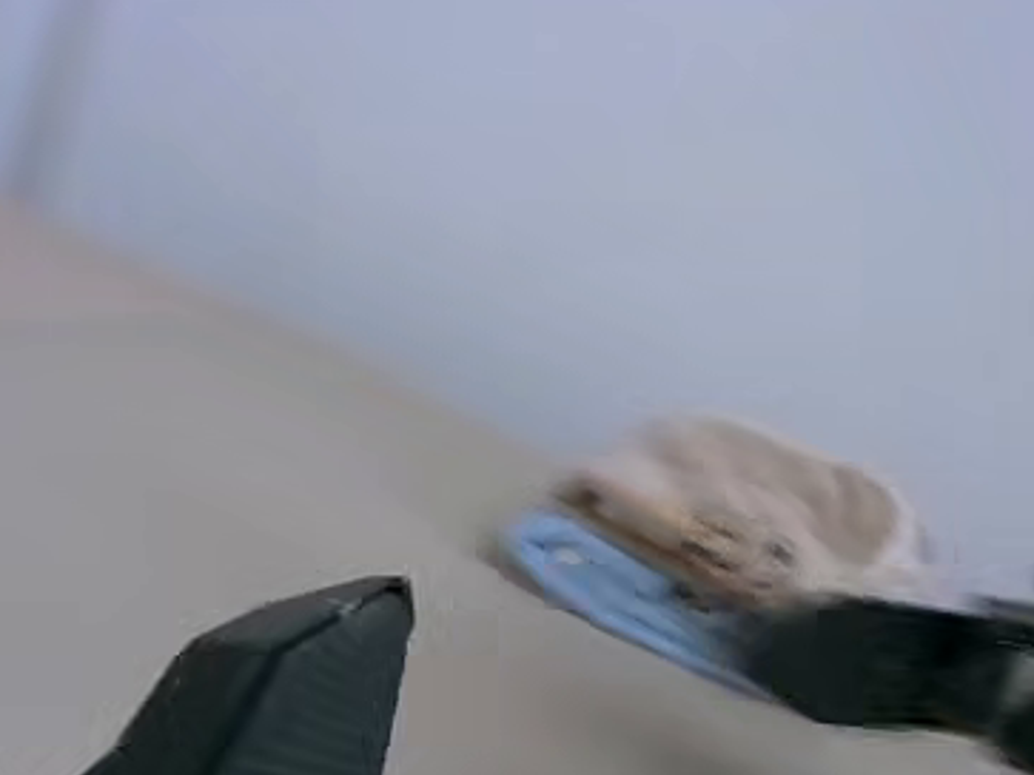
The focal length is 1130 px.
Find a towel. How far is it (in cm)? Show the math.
Pixel: (576, 568)
Endpoints: (618, 636), (656, 573)
Size in the image = sqrt((656 - 618)^2 + (636 - 573)^2) = 74 px
True size ≈ 3.0 cm
Distance from the camera = focal length * true size / size in the image = 1130 * 3.0 / 74 = 45.8 cm
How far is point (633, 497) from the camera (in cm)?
45.3
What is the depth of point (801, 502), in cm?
47.7
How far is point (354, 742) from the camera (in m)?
0.09
